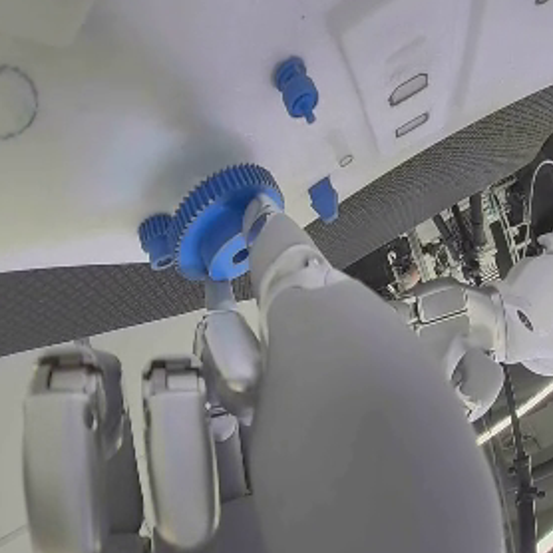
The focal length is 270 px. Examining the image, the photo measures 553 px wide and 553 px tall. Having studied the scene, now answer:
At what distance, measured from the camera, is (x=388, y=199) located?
32.1 cm

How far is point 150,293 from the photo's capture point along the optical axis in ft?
0.789

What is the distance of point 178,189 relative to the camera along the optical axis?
5.45 inches

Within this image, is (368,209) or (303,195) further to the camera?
(368,209)

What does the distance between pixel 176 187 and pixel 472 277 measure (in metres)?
0.723

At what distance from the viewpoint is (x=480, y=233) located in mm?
578

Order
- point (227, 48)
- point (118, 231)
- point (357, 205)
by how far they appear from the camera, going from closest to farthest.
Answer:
point (227, 48) < point (118, 231) < point (357, 205)

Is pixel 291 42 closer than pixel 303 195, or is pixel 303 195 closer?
pixel 291 42

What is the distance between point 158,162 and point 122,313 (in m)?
0.172

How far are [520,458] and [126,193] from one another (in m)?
0.833

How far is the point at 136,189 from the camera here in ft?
0.398

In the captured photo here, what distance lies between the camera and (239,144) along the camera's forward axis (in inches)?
5.15

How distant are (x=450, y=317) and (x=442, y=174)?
193 mm

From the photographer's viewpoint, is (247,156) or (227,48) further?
(247,156)

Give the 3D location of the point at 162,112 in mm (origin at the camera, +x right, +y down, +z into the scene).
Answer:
(-43, -51, 93)

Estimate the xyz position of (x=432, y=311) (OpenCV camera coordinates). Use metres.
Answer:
(0.125, 0.019, 0.194)

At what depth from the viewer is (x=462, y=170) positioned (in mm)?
316

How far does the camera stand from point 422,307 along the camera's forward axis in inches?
7.76

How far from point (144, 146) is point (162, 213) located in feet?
0.161

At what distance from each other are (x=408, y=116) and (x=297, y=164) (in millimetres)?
76

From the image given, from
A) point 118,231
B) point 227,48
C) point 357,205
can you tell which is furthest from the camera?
point 357,205

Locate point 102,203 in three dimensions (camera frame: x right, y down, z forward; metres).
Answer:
(-0.083, -0.031, 0.116)

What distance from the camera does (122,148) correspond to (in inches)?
3.81
